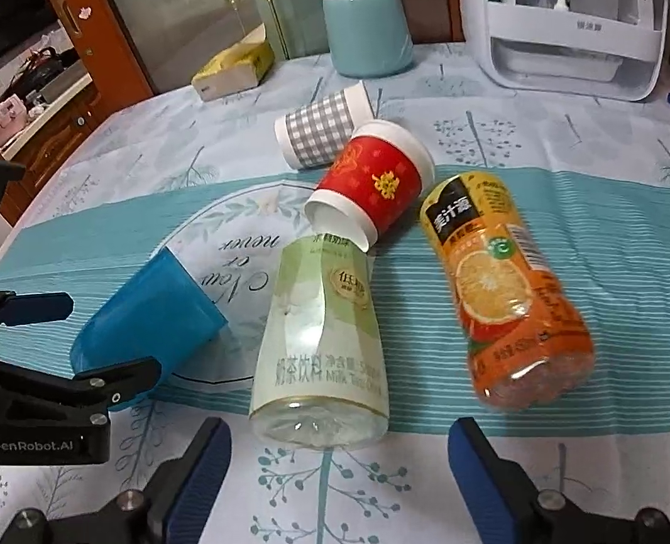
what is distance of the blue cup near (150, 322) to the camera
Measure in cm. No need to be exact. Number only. 21
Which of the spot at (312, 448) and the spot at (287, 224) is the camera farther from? spot at (287, 224)
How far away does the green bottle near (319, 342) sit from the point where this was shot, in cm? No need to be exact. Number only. 16
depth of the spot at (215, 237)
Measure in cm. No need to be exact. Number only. 32
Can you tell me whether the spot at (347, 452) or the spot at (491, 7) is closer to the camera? spot at (347, 452)
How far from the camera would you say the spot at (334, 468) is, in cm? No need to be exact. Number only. 18
